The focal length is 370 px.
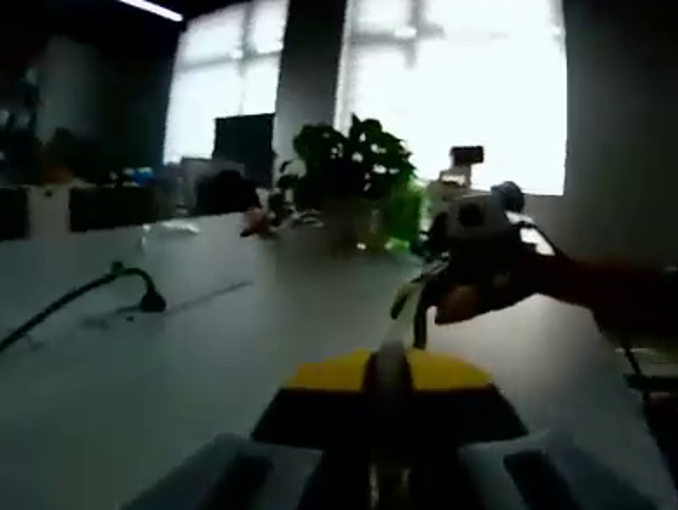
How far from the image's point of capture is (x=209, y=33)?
333.6 centimetres

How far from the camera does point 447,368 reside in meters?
0.103

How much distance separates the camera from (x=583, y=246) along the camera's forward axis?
208.1cm

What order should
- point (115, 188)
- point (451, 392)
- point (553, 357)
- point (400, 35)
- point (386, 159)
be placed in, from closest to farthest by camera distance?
point (451, 392)
point (553, 357)
point (386, 159)
point (400, 35)
point (115, 188)

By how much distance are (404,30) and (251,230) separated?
223.0 centimetres

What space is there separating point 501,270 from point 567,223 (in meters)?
2.250

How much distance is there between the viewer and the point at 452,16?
2.198 m

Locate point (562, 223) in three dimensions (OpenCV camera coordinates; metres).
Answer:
(1.505, -0.165, 2.128)

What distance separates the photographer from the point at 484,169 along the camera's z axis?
235.6cm

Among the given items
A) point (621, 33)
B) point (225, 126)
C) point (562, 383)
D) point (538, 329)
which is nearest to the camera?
point (562, 383)

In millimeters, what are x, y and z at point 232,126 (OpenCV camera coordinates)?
(-967, -1085, 2956)

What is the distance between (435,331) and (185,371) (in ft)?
1.035

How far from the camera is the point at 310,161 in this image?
1.026 metres

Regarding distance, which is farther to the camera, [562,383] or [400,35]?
[400,35]

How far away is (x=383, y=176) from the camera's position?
3.285 feet

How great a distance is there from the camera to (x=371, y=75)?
258.9 cm

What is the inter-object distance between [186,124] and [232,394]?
3994mm

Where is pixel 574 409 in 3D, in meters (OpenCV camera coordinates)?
(0.209, 0.157, 0.267)

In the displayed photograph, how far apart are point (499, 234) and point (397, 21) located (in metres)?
2.747

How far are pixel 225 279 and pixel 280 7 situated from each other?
3278 mm

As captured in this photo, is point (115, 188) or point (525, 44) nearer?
point (525, 44)

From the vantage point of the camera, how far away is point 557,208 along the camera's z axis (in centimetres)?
212.9

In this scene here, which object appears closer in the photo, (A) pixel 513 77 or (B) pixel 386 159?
(B) pixel 386 159
